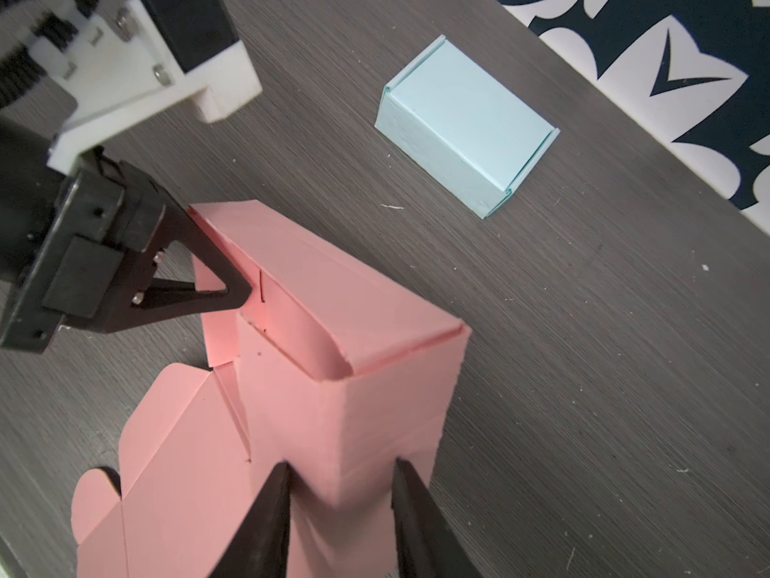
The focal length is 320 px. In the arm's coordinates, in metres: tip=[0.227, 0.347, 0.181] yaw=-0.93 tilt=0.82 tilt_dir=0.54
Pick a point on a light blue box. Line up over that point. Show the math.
Light blue box: at (449, 115)
Spot straight below the gripper: (339, 477)
Error right in the image ≈ 0.119 m
Error up in the image ≈ 0.270 m
Image right, in the arm's axes = (cos(yaw), sin(yaw)) = (cos(-0.93), sin(-0.93)) = (0.598, -0.802)
Image up, in the arm's axes = (-sin(yaw), cos(yaw)) = (0.802, 0.598)
Move = error right × image right + error up × image up = 0.119 × (0.598, -0.802) + 0.270 × (0.802, 0.598) = (0.288, 0.066) m
Target = tip + move = (0.227, 0.347) + (0.288, 0.066) = (0.515, 0.413) m
Length of the move = √(0.288² + 0.066²) = 0.295 m
Already lined up (within 0.02 m)? 0.295 ≥ 0.02, so no
